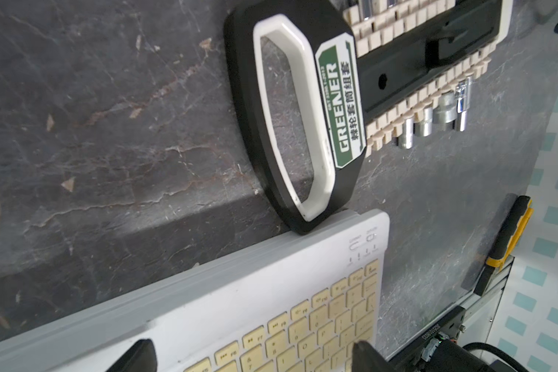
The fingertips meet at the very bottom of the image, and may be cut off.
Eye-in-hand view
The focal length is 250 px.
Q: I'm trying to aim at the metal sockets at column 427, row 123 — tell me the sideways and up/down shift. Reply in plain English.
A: The in-plane displacement between the gripper axis and the metal sockets at column 427, row 123 amounts to 153 millimeters to the right and 57 millimeters up.
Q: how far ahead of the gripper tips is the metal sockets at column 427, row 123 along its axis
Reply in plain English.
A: The forward distance from the fingertips along the gripper's axis to the metal sockets at column 427, row 123 is 163 millimeters.
